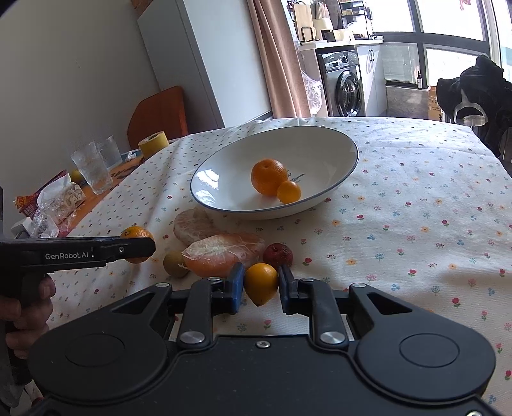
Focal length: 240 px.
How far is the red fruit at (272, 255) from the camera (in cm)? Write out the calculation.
Physical span ~ 2.5 cm
Opposite edges: (262, 255), (292, 255)
Span in pixels = 292 - 262 = 30 px
Depth = focal length * physical span / span in pixels = 240 * 2.5 / 30 = 20.0 cm
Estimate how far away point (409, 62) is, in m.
1.858
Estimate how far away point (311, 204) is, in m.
0.219
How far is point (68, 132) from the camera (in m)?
0.923
